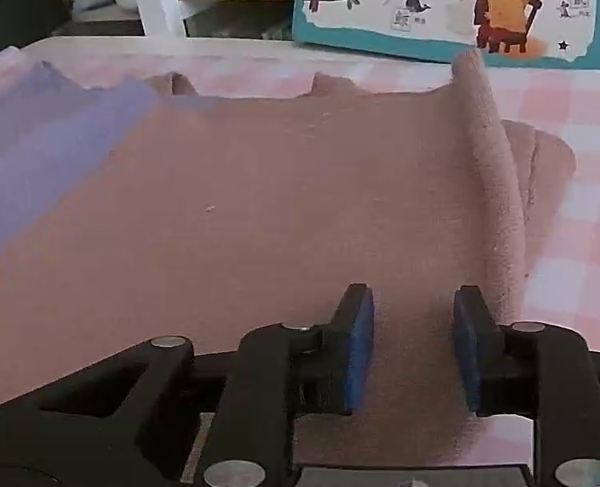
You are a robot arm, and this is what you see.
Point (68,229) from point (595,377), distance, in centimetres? The distance separating point (68,229) and point (595,377) is roughly 19.3 centimetres.
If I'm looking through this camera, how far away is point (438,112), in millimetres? Point (438,112) has a depth from the camera of 218 millimetres.
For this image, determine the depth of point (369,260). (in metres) Point (369,260) appears at a camera distance of 0.175 metres.
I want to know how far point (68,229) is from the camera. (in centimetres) Point (68,229) sits 21.6 centimetres from the camera.
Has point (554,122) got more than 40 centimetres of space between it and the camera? No.
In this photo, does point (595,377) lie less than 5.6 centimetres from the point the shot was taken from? No.
